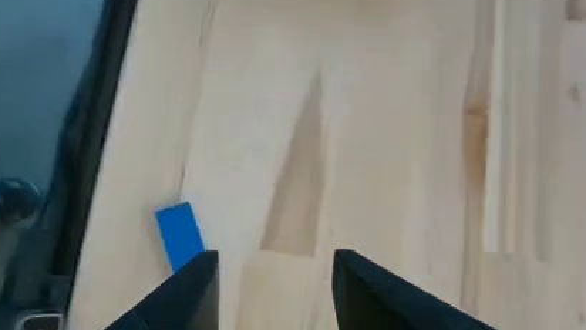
Operator: distance camera the spot at pixel [522, 53]
Tell me briefly.
Robot: Looks like 30.9cm.
Operator: what depth is the spot at pixel [487, 192] at
Tell me briefly.
Robot: It's about 28.4cm away.
Operator: What is the distance between the camera and the spot at pixel [313, 114]? Tell me briefly.
Robot: It's 28.6cm away.
Operator: What's the 3D distance the spot at pixel [551, 175] to the spot at pixel [487, 192]? Tell me briefly.
Robot: 4.0cm
Operator: What's the straight distance from the spot at pixel [117, 152] over to the spot at pixel [313, 114]? Tell me briefly.
Robot: My estimate is 12.2cm.
Operator: Please tell me the depth of the spot at pixel [117, 152] as seen from the camera. Tell me briefly.
Robot: 26.9cm, roughly.
Operator: Measure how much further back the spot at pixel [489, 185] is relative to the spot at pixel [137, 316]. Tell me briefly.
Robot: About 21.7cm further away.
Operator: How far away from the viewer does the spot at pixel [551, 175] sit? Tell me briefly.
Robot: Somewhere near 29.0cm.
